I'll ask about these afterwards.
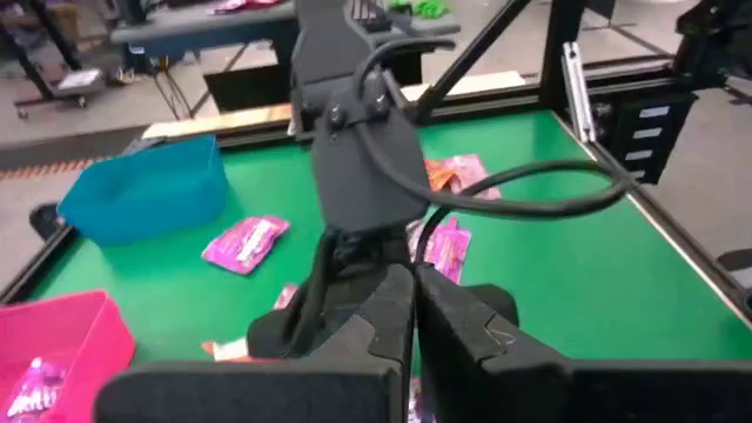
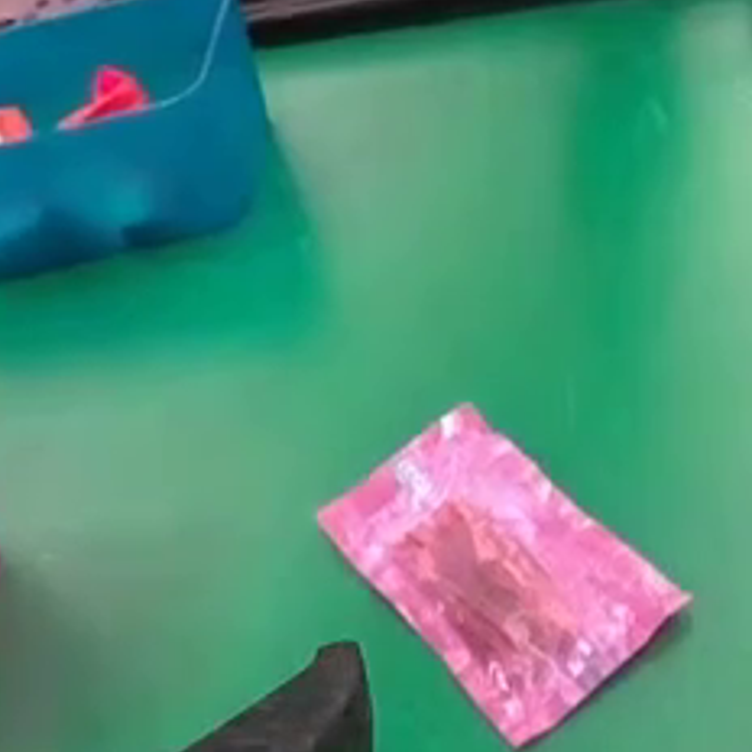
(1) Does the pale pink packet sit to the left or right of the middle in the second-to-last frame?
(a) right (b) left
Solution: (b)
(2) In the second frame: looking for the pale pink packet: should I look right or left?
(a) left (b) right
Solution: (b)
